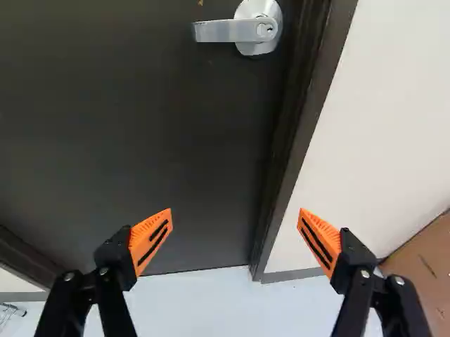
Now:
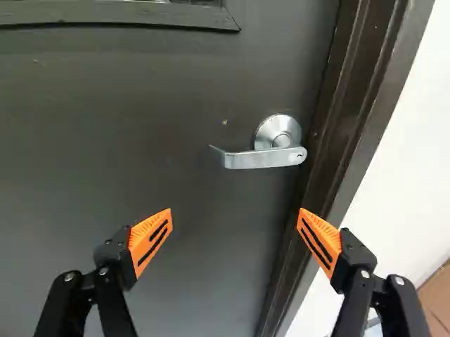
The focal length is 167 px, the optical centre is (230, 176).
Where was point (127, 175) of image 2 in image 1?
[115, 62]
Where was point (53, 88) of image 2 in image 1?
out of view
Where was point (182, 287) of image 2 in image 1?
[178, 196]
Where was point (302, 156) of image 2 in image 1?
[273, 31]
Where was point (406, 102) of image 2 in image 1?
out of view
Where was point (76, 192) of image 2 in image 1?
[74, 80]
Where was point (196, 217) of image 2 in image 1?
[183, 120]
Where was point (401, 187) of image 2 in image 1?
[394, 93]
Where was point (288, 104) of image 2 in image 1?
out of view
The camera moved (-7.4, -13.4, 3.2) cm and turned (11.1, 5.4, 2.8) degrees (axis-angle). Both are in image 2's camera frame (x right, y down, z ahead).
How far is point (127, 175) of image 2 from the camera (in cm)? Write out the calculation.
Same point in image 1: (115, 62)
Lens distortion: small
Without the rotation = (115, 62) rotated by (-11.1, -5.4, -2.8) degrees = (99, 104)
Disparity in y = 104 - 175 = -71 px
Pixels from centre = 104 - 176 = -72 px
Depth = (focal length × move down - pixels from centre × move ahead) / disparity = (167 × (-13.4) - (-72) × 3.2) / (-71) = (-2237.8 - (-230.4)) / (-71) = -2007.4 / (-71) = 28.3 cm
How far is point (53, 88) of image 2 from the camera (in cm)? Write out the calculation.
Same point in image 1: out of view, so can't triangulate
Estimated depth ≈ 20.5 cm
